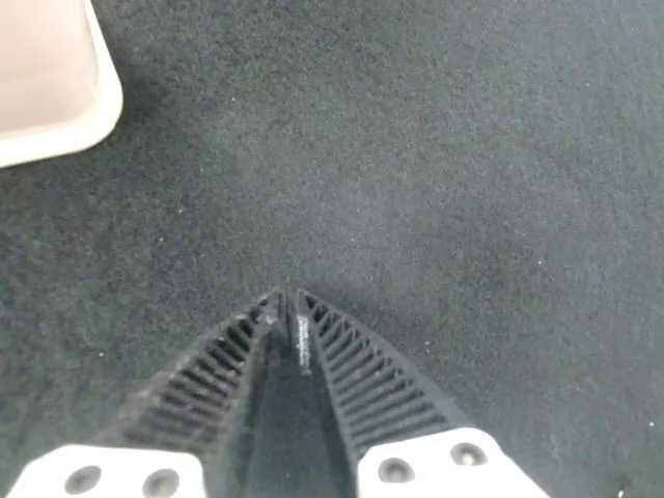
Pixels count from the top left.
Q1. Which has more distance from the camera: pixel (73, 176) or pixel (571, 192)? Answer in JSON.
A1. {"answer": "pixel (571, 192)"}

Q2. Give me the difference in range between pixel (30, 170) and pixel (419, 419), the first being farther. Report lengths in metres. Roughly is fine. Answer in JSON.
A2. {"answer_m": 0.05}

Q3. Compare the depth of pixel (317, 265) and pixel (72, 439). Which is farther? Answer in JSON.
A3. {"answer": "pixel (317, 265)"}

Q4. distance from camera to pixel (139, 62)? Report lengths in metres. Roughly is fine. Answer in JSON.
A4. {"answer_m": 0.15}

Q5. How much distance lies between pixel (317, 265) and pixel (139, 62), point to point? Report lengths in metres. Roughly is fine. Answer in JSON.
A5. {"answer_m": 0.09}

